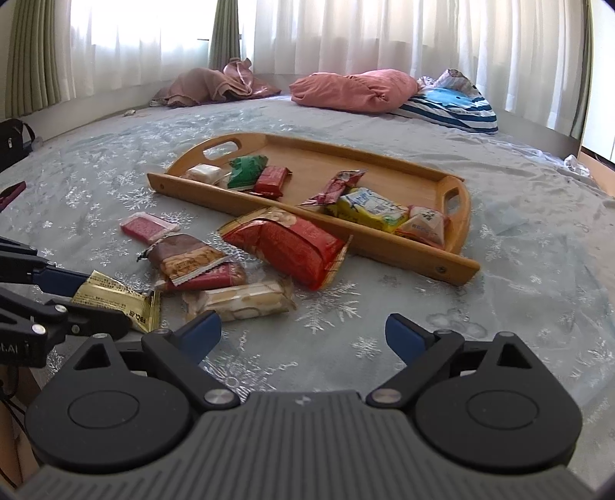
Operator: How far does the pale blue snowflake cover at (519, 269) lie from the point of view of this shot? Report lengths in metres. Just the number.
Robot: 0.218
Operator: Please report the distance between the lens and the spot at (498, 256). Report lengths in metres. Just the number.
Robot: 0.230
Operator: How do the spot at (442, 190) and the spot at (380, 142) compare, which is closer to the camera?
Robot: spot at (442, 190)
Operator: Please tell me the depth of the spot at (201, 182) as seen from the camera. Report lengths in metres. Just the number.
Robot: 0.293
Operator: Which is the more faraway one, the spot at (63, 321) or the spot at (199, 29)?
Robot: spot at (199, 29)
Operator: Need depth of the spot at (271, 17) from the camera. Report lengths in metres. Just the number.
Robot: 1.416
